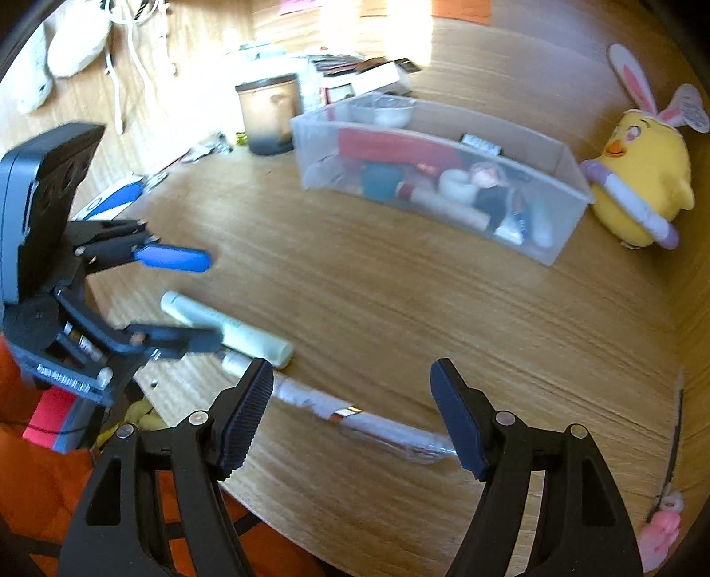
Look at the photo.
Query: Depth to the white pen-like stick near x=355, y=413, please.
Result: 11.7 centimetres, roughly.
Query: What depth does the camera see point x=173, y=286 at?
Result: Roughly 18.9 centimetres from the viewpoint.
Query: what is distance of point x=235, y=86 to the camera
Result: About 25.9 centimetres from the camera.
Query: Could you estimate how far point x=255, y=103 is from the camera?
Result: I'd estimate 27.3 centimetres.
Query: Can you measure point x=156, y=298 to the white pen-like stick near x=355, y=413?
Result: Roughly 18.0 centimetres.
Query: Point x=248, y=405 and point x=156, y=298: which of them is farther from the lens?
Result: Point x=156, y=298.
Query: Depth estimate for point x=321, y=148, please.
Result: Roughly 22.1 centimetres from the viewpoint.
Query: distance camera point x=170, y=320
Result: Around 16.8 centimetres.
